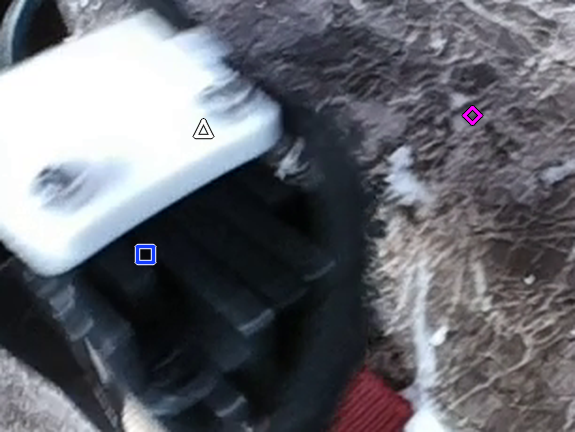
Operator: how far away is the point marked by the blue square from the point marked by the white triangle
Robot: About 2 cm
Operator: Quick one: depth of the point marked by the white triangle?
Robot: About 8 cm
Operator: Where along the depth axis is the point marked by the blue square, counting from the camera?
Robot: About 7 cm
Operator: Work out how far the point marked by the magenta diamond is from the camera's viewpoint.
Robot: About 19 cm
